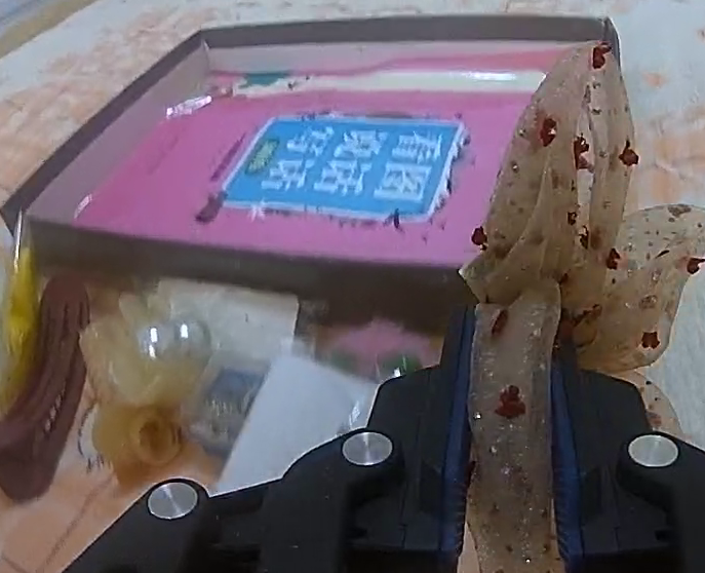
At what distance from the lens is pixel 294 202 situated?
31.7cm

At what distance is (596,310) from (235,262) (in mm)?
157

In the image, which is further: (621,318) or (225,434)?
(225,434)

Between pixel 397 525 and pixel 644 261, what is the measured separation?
0.293ft

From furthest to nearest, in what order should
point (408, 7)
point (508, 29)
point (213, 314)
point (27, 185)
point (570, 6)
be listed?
1. point (408, 7)
2. point (570, 6)
3. point (508, 29)
4. point (27, 185)
5. point (213, 314)

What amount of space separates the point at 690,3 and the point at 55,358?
50.3cm

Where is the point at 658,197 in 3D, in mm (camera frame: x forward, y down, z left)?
(261, -38, -138)

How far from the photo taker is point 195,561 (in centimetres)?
6.6

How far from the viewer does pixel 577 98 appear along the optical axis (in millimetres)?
112

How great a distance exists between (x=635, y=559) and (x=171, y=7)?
0.706 metres

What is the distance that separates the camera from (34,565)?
0.190 metres

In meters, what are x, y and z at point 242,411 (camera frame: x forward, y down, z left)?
(0.212, 0.043, 0.038)

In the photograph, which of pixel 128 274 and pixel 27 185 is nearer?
pixel 128 274

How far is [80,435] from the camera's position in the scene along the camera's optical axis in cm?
23.5

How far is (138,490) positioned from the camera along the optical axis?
0.689 ft

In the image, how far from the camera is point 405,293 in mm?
227

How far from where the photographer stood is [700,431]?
0.175 metres

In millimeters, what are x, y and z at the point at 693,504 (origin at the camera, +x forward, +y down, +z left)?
(62, 27, -37)

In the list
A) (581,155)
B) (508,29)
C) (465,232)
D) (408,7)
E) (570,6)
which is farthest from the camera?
(408,7)

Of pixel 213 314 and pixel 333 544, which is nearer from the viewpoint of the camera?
pixel 333 544

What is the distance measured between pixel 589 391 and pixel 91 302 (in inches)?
10.43

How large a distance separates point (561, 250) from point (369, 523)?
0.070 meters

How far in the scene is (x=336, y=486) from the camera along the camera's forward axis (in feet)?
0.241
